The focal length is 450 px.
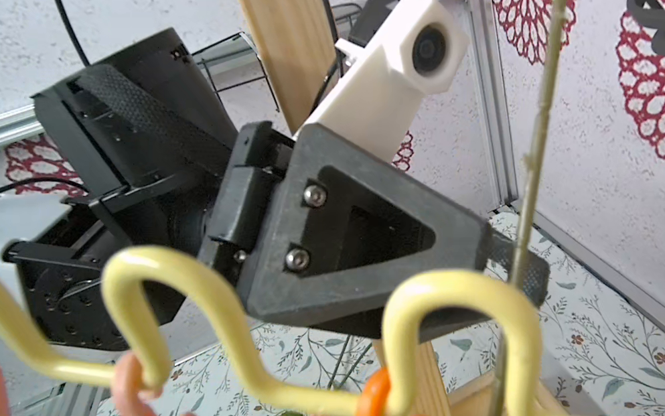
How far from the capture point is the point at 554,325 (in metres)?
0.527

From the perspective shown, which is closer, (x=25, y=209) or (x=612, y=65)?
(x=25, y=209)

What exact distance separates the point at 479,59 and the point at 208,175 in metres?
0.617

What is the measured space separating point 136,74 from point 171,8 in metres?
0.492

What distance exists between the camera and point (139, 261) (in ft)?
0.274

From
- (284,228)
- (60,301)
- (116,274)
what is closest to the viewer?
(116,274)

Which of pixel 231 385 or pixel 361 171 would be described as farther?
pixel 231 385

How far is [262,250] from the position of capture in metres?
0.164

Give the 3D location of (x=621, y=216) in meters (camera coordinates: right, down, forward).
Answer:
(0.385, 0.011, 0.534)

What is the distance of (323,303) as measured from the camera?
14.2 centimetres

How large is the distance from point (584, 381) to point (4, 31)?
0.776m

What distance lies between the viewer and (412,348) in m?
0.075

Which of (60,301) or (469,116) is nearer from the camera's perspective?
(60,301)

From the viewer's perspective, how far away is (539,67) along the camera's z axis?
60.8cm

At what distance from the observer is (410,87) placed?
0.203 metres

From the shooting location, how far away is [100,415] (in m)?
0.727

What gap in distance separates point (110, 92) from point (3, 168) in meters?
0.593

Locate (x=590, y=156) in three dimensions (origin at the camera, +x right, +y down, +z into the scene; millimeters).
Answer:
(353, -66, 557)

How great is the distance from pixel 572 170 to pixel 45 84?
71.0cm

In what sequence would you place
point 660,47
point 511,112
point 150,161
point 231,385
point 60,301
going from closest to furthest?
point 150,161 < point 60,301 < point 660,47 < point 231,385 < point 511,112

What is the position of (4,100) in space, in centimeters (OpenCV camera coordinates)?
(-39.2, -12.3, 65.7)

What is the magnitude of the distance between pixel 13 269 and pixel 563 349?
50.9 centimetres

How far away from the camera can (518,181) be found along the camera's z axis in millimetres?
789
